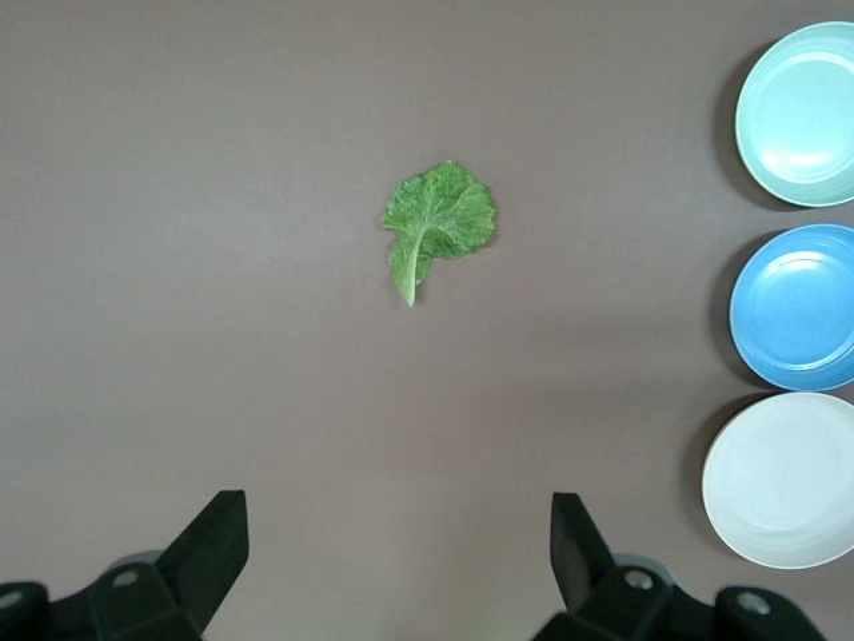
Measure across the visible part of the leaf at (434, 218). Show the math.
Real size ≈ 13.9 cm
Edges: (389, 257), (478, 181)
Size in pixels = sqrt((478 - 389)^2 + (257 - 181)^2) = 117 px
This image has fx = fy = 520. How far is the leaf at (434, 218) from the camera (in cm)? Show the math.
Distance = focal length * real size / size in pixels = 520 * 13.9 / 117 = 61.8 cm
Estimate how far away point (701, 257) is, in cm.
62.3
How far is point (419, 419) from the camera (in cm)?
65.3
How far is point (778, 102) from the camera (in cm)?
58.7
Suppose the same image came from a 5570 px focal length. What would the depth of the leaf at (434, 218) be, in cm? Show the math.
Distance = focal length * real size / size in pixels = 5570 * 13.9 / 117 = 661.7 cm
